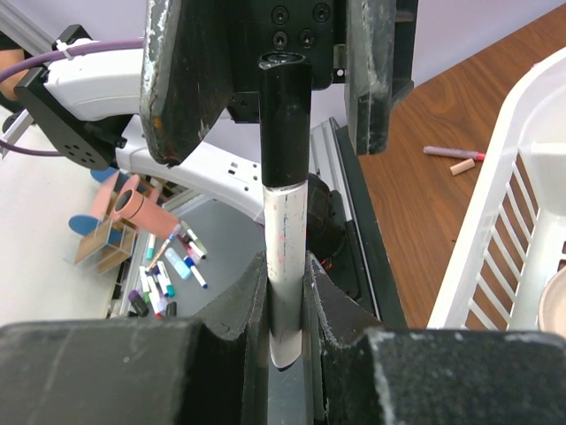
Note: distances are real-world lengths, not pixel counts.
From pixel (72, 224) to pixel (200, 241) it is 194.1 cm.
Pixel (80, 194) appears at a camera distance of 247.3 cm.
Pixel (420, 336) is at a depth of 3.4 cm.
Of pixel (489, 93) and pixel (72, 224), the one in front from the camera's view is pixel (489, 93).
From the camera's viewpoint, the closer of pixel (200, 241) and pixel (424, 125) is pixel (424, 125).
